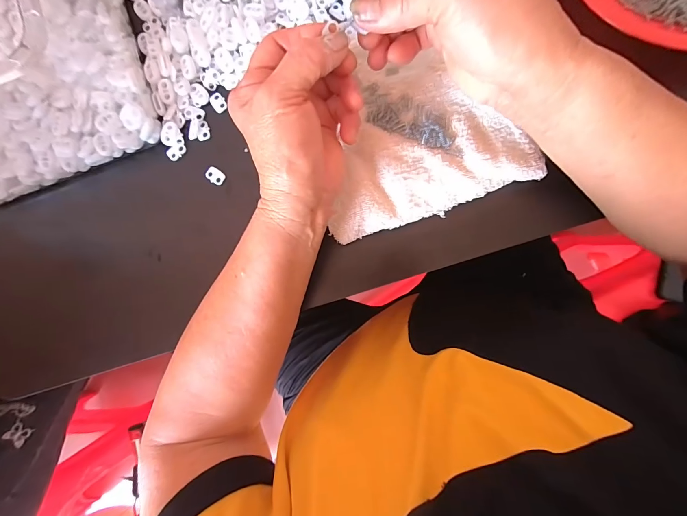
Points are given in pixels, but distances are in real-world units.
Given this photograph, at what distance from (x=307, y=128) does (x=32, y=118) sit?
288 mm

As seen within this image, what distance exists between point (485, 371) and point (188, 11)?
1.330 ft

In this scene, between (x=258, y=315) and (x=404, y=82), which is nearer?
(x=258, y=315)

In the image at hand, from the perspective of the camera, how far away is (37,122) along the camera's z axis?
300mm

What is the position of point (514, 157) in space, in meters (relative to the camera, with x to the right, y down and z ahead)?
(0.136, -0.080, 0.256)

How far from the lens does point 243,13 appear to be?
0.299 metres

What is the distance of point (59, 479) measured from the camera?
0.701 metres

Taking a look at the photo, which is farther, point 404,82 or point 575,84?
point 404,82

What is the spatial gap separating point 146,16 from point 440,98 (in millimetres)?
302

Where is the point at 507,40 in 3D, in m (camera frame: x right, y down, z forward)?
(0.086, -0.113, 0.167)

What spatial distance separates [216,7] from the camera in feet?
0.984

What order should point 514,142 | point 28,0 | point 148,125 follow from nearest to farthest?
1. point 28,0
2. point 514,142
3. point 148,125

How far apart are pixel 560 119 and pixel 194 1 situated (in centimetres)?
33.5

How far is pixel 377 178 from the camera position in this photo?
27.4 cm

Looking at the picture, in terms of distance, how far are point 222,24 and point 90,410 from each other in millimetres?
1276

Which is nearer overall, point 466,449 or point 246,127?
point 466,449

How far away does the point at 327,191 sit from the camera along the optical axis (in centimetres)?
23.1

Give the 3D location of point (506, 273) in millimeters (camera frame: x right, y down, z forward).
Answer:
(222, 21, 437)

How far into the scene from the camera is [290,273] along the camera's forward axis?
0.236 meters

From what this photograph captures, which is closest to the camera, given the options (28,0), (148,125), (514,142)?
(28,0)

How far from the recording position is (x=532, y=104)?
0.628 ft

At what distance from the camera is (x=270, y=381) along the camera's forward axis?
0.268m

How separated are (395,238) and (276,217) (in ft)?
0.374
